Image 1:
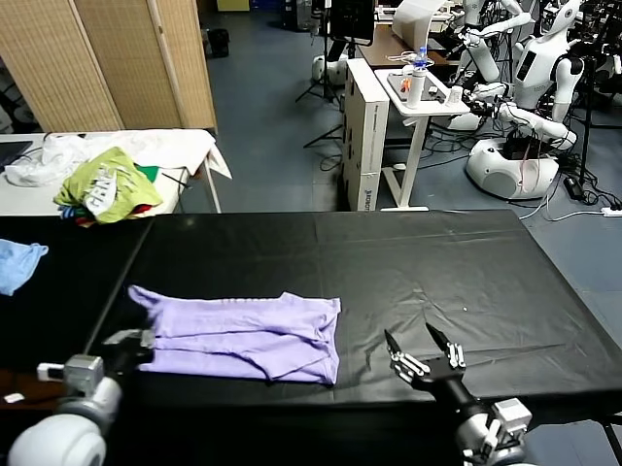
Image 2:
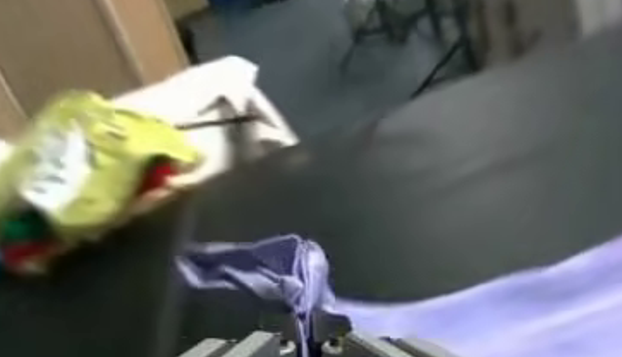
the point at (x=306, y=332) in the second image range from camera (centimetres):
22.9
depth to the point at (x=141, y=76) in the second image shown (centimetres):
208.1
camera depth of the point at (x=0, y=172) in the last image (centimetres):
73.1
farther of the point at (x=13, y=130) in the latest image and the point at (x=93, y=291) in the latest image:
point at (x=13, y=130) in the latest image
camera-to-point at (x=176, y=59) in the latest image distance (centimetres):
246.8
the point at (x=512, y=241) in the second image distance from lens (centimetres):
38.9
